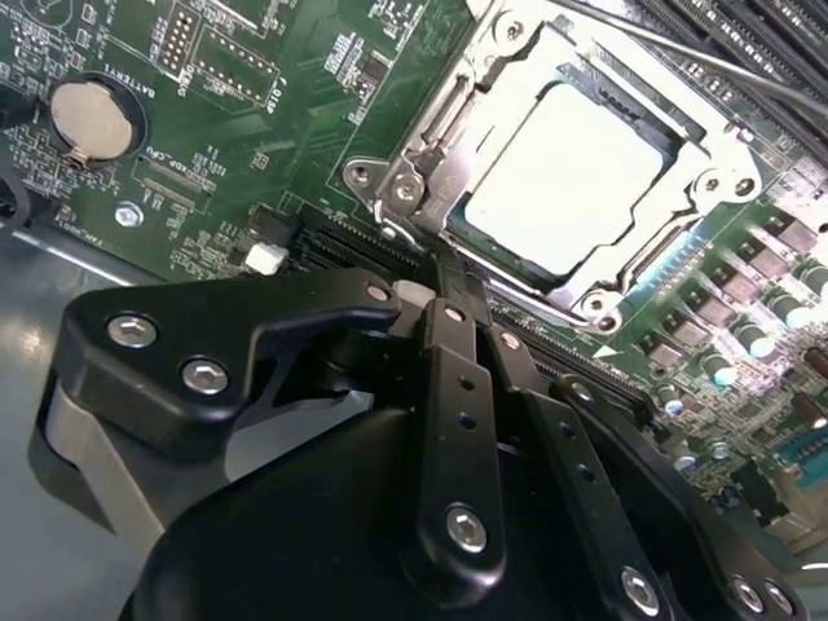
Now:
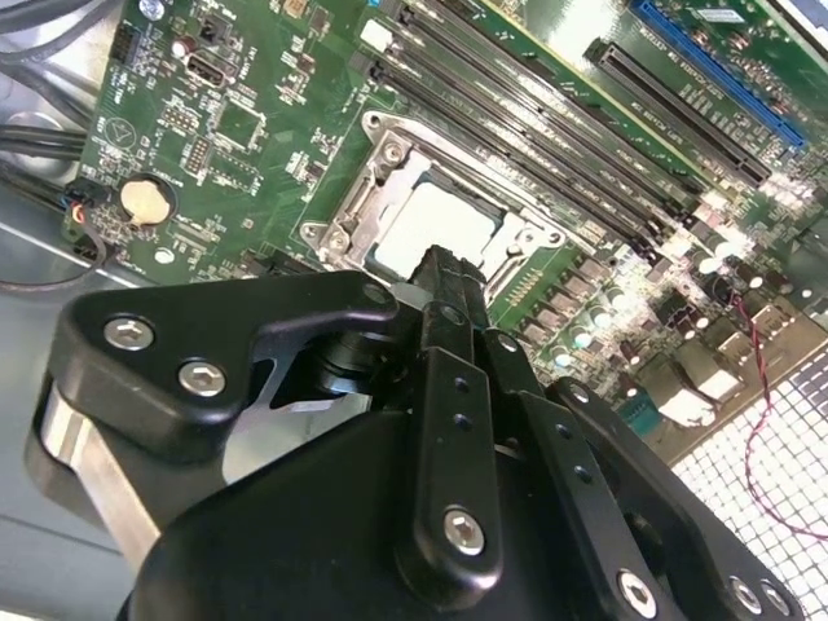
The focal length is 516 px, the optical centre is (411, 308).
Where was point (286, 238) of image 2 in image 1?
[321, 186]
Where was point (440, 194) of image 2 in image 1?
[582, 107]
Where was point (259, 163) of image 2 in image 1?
[280, 55]
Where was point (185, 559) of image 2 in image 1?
on the gripper
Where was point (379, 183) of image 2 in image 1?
[482, 87]
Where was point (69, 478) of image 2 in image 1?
on the gripper
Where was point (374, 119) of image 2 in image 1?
out of view
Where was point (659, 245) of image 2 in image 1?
out of view
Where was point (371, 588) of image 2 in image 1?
on the gripper
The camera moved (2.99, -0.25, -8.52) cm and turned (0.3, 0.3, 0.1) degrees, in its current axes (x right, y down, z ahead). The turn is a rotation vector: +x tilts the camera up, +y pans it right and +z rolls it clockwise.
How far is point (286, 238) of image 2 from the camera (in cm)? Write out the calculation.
Same point in image 1: (321, 186)
Lens distortion: small
Without the rotation = (321, 186) rotated by (-0.3, -0.3, -0.1) degrees = (318, 189)
Parallax in y = 189 - 238 = -49 px
Pixels from centre = 189 - 308 = -119 px
Depth = (focal length × move down - pixels from centre × move ahead) / parallax = (516 × (-0.25) - (-119) × (-8.52)) / (-49) = (-129 - 1013.88) / (-49) = -1142.88 / (-49) = 23.3 cm
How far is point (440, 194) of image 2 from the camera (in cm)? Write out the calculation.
Same point in image 1: (582, 107)
Lens distortion: small
Without the rotation = (582, 107) rotated by (-0.3, -0.3, -0.1) degrees = (578, 110)
Parallax in x = 578 - 440 = 138 px
Pixels from centre = 578 - 411 = 167 px
Depth = (focal length × move right - pixels from centre × move ahead) / parallax = (516 × 2.99 - 167 × (-8.52)) / 138 = (1542.84 - (-1422.84)) / 138 = 2965.68 / 138 = 21.5 cm
